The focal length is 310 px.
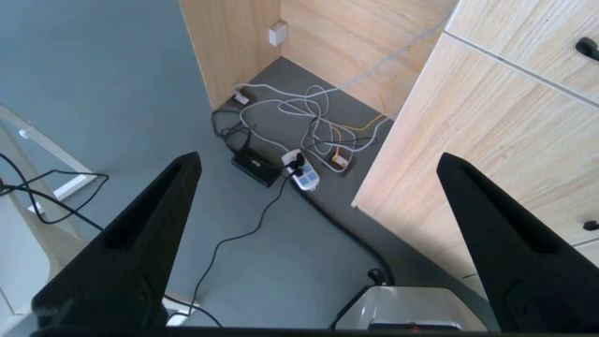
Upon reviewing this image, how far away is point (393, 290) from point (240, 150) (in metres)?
0.73

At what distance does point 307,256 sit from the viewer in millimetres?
1077

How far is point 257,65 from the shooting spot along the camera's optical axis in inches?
53.95

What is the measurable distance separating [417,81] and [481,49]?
128 mm

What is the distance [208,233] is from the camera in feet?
3.55

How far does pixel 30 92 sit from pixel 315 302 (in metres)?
1.42

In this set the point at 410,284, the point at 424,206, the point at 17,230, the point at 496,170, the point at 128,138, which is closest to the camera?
the point at 17,230

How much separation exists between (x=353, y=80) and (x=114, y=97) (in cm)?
100.4

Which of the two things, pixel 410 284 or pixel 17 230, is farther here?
pixel 410 284

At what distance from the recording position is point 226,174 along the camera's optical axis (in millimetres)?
1194

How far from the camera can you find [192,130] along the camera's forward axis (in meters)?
1.27

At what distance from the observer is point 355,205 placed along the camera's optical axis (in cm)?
112.7

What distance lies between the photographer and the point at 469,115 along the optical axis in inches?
23.34

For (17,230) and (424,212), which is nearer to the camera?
(17,230)

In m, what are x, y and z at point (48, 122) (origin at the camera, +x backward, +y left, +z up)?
(-1.242, 0.990, 0.205)

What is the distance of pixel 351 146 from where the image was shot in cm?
126.5

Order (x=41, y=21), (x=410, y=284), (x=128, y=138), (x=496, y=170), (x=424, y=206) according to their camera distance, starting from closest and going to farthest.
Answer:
1. (x=496, y=170)
2. (x=424, y=206)
3. (x=410, y=284)
4. (x=128, y=138)
5. (x=41, y=21)

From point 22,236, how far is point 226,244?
69.7 cm

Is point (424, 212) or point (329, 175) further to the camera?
point (329, 175)

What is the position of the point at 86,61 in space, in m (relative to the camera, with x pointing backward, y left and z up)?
(-1.408, 0.951, 0.505)

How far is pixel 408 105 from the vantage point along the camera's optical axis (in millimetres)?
658

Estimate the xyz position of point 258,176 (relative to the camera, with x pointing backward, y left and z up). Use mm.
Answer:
(-1169, 147, -10)

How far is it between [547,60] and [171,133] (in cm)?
118.4
